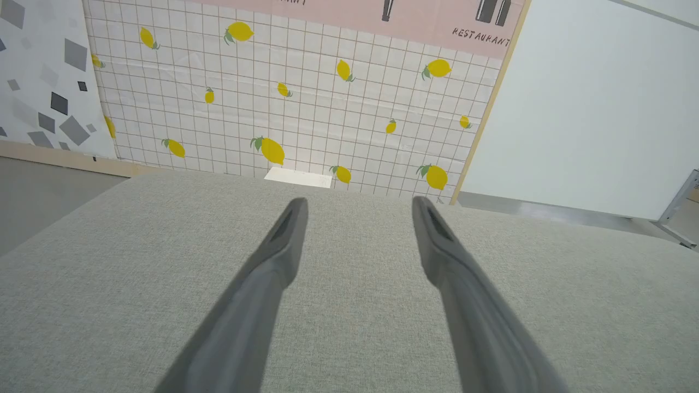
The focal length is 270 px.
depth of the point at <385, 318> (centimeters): 23.9
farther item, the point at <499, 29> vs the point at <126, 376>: point at <499, 29>
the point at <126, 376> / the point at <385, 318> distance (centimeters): 19.6
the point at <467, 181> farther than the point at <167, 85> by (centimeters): 30.9
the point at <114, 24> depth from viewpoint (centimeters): 75.2
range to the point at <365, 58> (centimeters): 78.9
